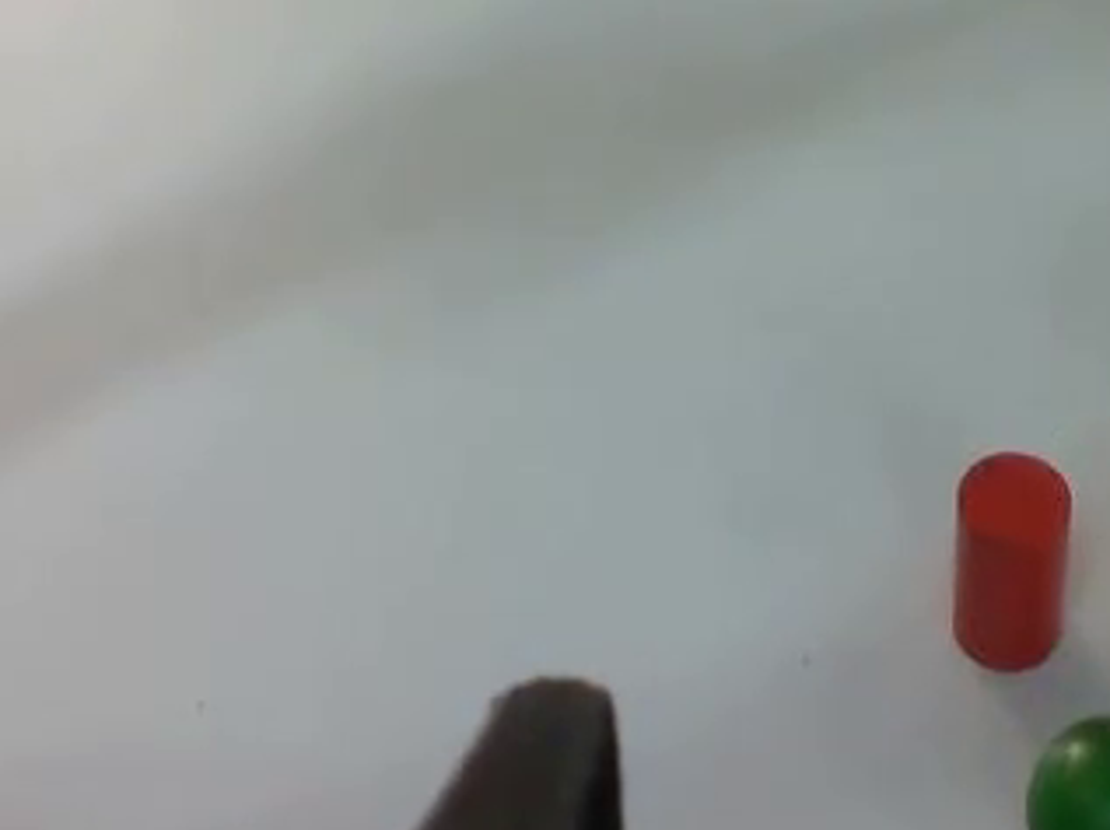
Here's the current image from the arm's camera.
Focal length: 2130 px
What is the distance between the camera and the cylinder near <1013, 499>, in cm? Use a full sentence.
The depth of the cylinder near <1013, 499> is 54.4 cm.
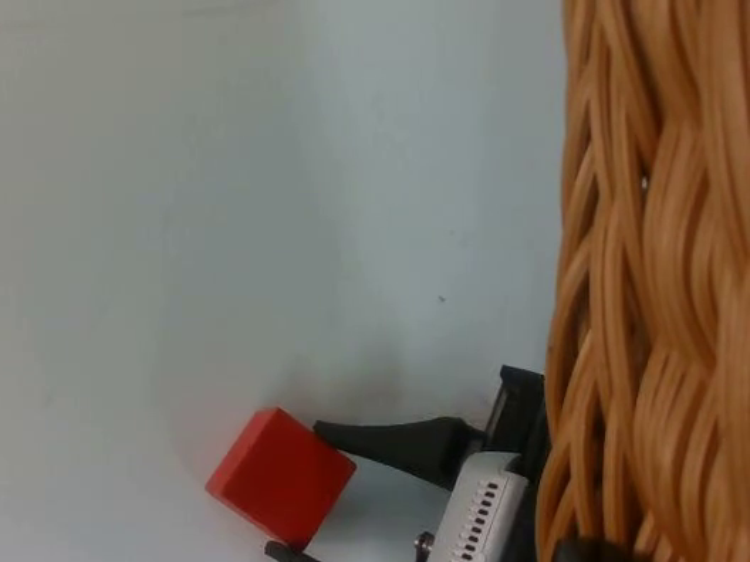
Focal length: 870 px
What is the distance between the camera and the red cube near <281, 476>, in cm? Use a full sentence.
The depth of the red cube near <281, 476> is 39.4 cm.
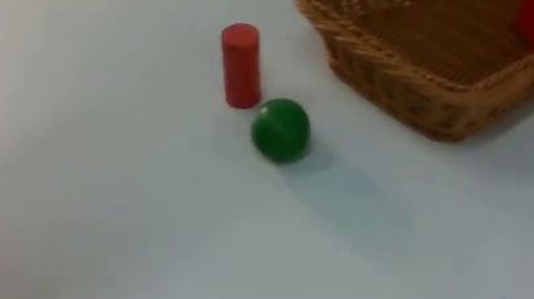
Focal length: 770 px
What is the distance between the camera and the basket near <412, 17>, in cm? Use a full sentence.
The depth of the basket near <412, 17> is 67.2 cm.
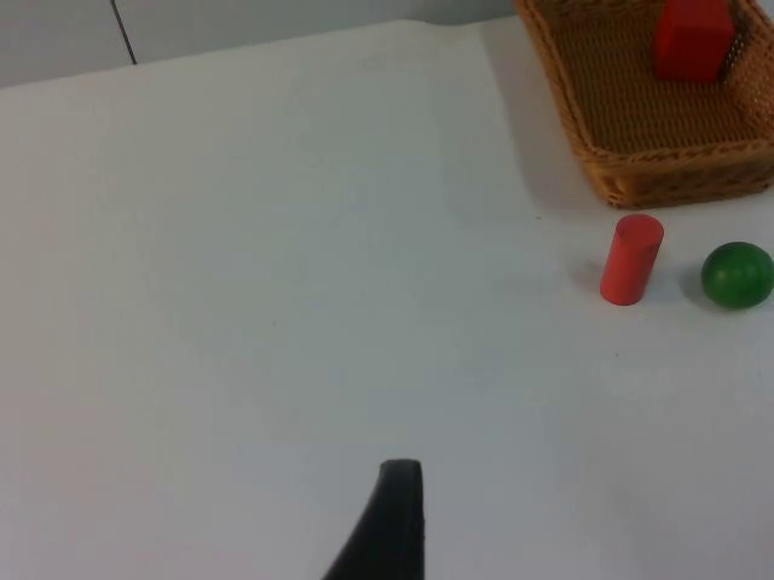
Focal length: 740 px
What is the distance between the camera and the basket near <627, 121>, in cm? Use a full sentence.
The depth of the basket near <627, 121> is 62.5 cm.
